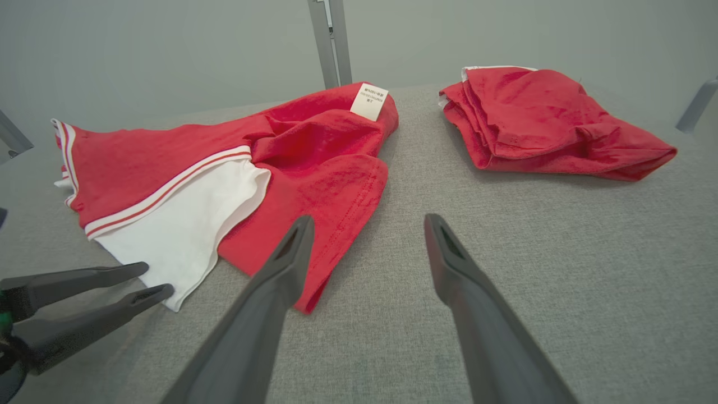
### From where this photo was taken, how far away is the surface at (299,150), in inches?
10.5 inches.

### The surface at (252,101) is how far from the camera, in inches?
30.4 inches.

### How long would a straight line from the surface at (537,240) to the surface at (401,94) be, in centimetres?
29.8 centimetres.

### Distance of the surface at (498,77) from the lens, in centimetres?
30.1 centimetres.

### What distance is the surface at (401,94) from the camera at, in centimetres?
42.2 centimetres.

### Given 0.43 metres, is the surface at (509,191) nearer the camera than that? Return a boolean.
True

